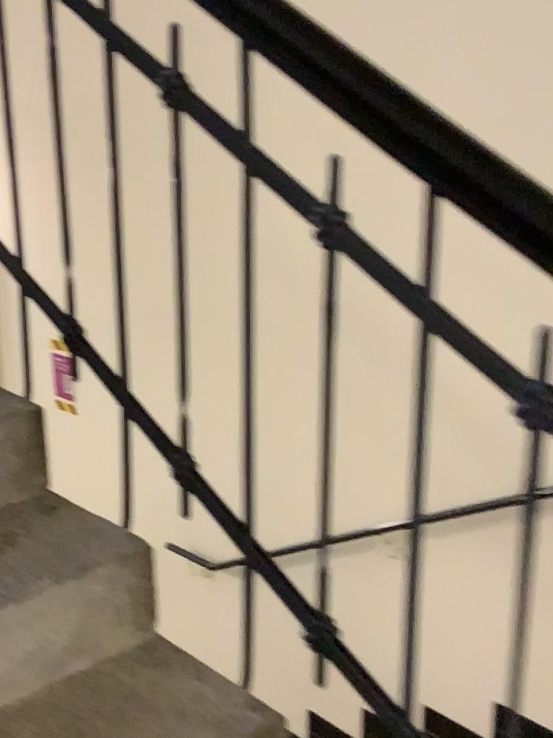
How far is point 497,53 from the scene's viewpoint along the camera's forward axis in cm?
332

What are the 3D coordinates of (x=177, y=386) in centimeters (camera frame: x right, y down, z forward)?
(-15, 3, 168)

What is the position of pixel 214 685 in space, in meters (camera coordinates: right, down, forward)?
(-0.09, 0.45, 1.60)

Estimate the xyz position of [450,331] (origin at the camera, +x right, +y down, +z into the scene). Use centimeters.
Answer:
(19, -4, 126)

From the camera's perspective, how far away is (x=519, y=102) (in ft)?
10.8

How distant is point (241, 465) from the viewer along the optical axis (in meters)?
1.67

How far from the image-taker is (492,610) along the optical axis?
3.81m

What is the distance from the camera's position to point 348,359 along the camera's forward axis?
12.4 ft

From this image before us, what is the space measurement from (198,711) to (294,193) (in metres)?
0.72

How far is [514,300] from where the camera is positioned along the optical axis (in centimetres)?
352

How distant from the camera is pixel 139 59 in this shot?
1.42 metres

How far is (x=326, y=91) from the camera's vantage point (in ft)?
4.23

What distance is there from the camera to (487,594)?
3.79 m
